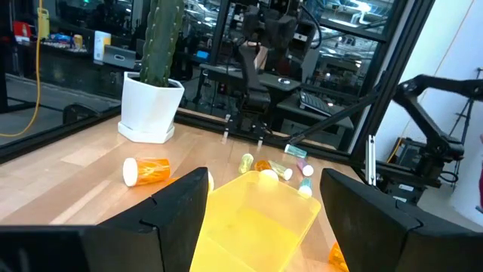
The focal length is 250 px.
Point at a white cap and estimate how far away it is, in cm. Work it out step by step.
Pixel: (130, 166)
Endpoints: (130, 158), (130, 186)
Apparent size = 186 − 158 = 28 px
Actual size ≈ 4.5 cm
Depth = focal length × actual size / apparent size = 250 × 4.5 / 28 = 40.2 cm
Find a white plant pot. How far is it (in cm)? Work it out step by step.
Pixel: (149, 105)
Endpoints: (122, 105), (175, 112)
Apparent size = √((175 − 122)² + (112 − 105)²) = 53 px
Actual size ≈ 12.0 cm
Depth = focal length × actual size / apparent size = 250 × 12.0 / 53 = 56.6 cm
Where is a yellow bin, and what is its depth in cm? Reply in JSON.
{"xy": [259, 215], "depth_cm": 41.6}
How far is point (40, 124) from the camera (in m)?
2.42
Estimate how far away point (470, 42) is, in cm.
260.0
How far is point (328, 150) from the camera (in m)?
0.81
